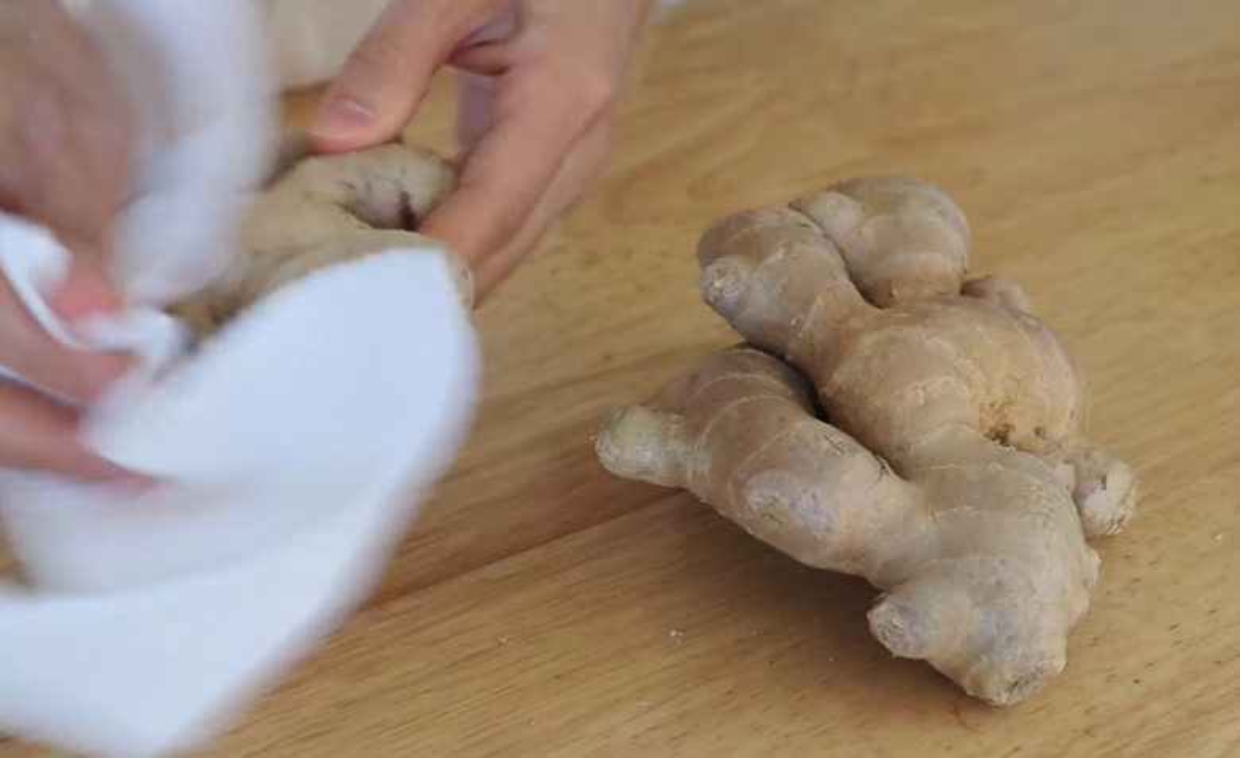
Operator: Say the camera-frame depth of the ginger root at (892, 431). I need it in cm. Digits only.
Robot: 51.8
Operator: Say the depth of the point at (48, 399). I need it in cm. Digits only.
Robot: 44.5
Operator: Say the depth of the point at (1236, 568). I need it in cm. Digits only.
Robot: 53.1
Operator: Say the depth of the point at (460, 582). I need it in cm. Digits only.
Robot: 53.2
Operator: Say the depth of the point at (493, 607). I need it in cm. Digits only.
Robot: 52.5
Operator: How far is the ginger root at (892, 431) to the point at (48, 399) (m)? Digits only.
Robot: 0.197
